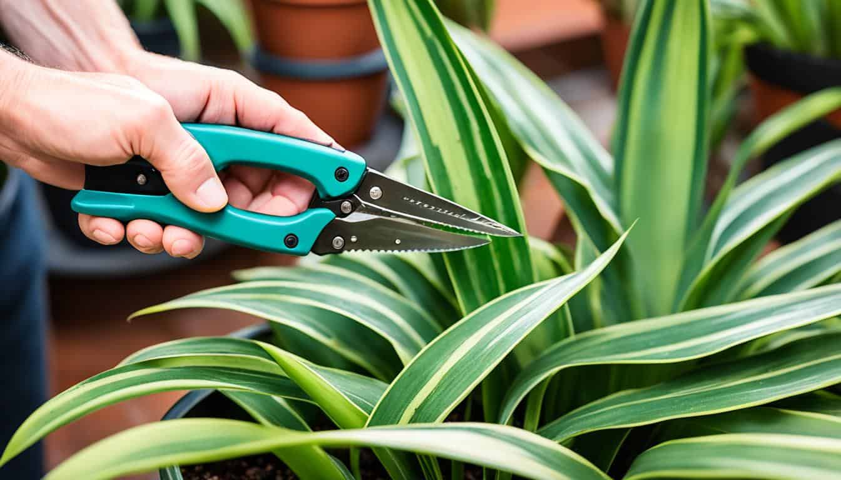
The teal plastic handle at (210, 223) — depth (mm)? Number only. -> 579
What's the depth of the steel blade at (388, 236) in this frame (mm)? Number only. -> 576
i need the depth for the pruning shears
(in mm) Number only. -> 581
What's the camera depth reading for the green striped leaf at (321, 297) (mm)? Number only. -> 580
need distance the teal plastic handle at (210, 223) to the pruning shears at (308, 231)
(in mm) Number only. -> 46
